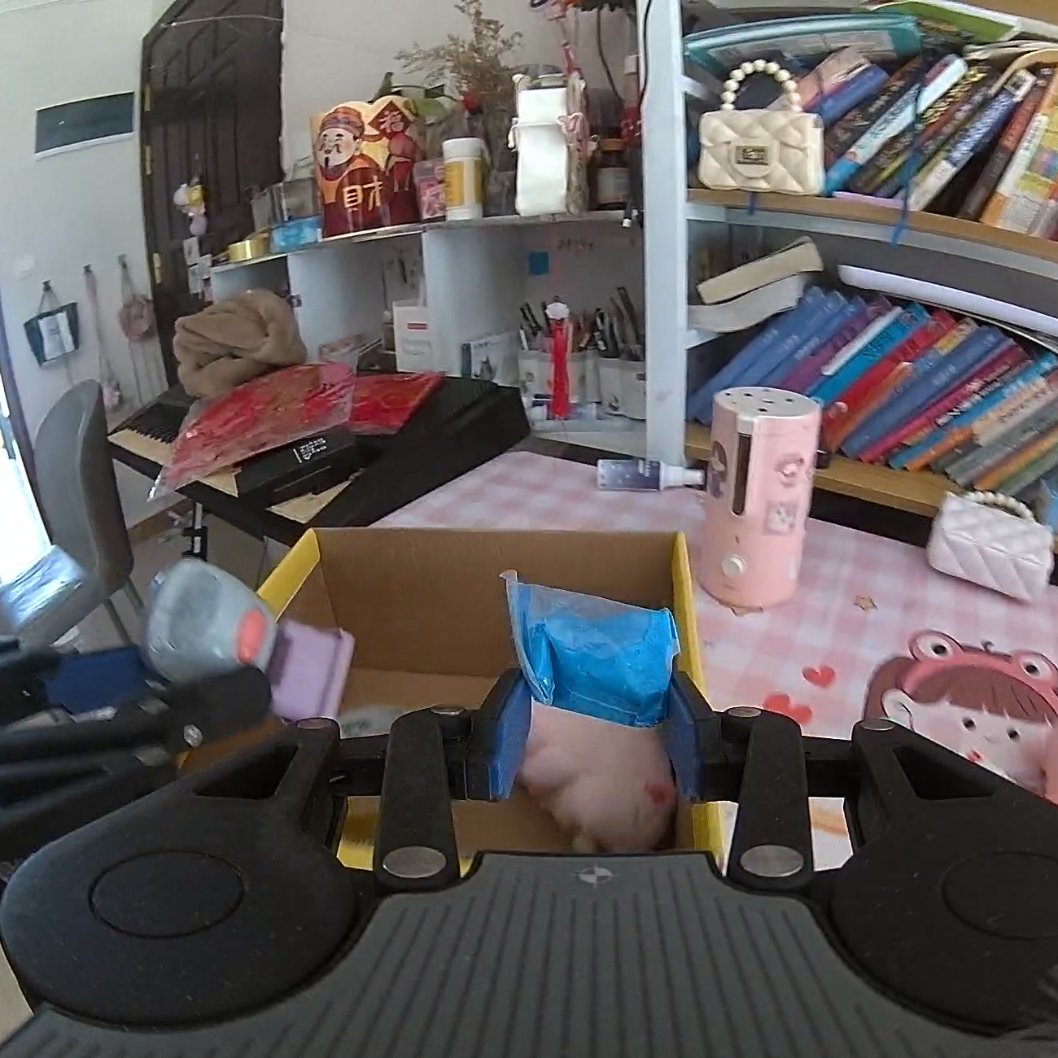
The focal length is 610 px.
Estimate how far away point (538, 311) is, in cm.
102.7
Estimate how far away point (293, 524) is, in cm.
63.0
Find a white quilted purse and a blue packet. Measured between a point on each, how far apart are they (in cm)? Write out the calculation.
White quilted purse: at (746, 148), depth ≈ 49.4 cm
Blue packet: at (593, 655), depth ≈ 13.7 cm
Gap across the image ≈ 44.0 cm
Depth gap = 49.4 - 13.7 = 35.7 cm
Total distance = √(gap across the image² + depth gap²) = √(44.0² + 35.7²) = 56.7 cm
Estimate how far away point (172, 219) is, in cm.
162.1
